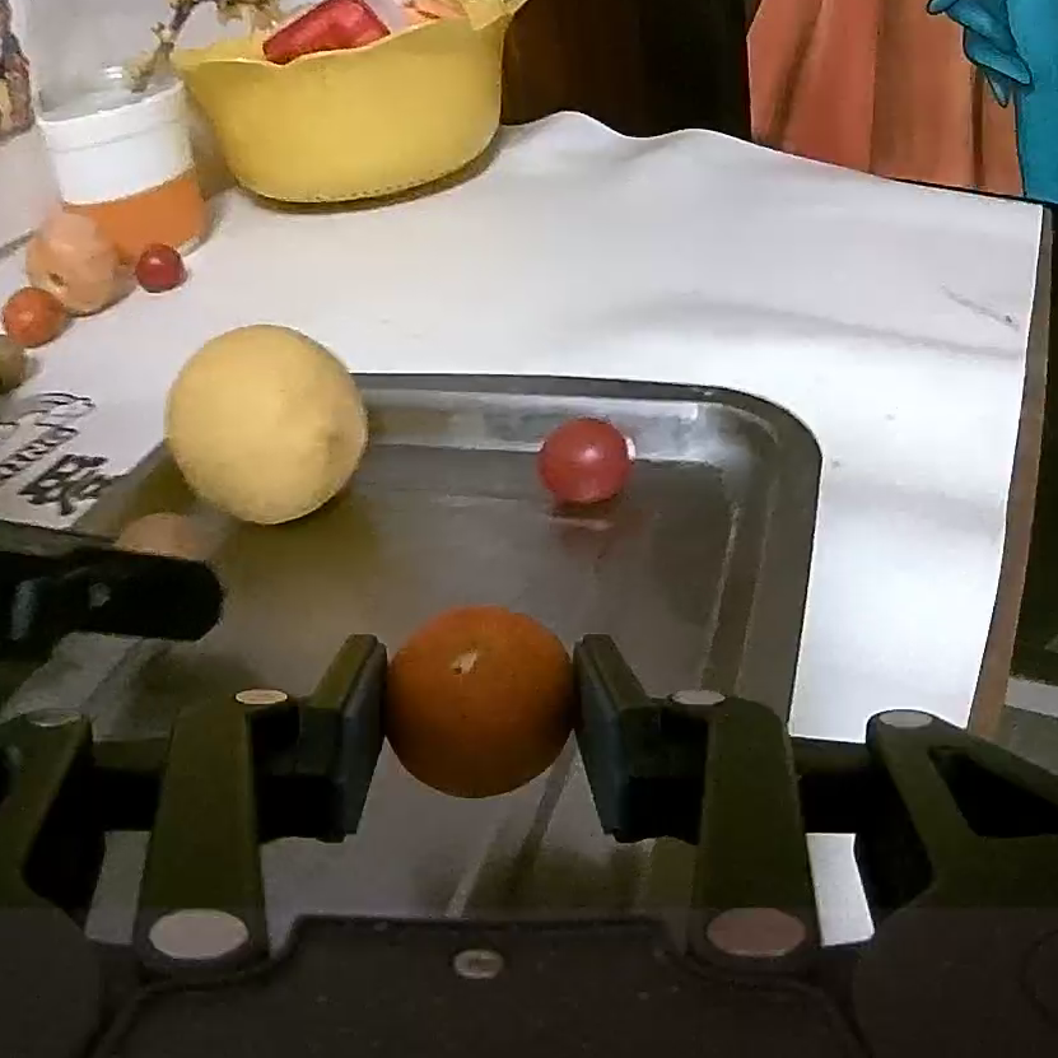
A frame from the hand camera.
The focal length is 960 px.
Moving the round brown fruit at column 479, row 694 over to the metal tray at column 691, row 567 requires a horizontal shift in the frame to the right.
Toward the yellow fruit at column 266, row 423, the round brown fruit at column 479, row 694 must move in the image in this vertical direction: up.
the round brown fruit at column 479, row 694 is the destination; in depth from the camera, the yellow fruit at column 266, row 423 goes closer
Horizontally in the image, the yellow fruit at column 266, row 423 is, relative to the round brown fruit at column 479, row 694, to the left.
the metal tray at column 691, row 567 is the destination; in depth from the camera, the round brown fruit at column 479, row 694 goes farther
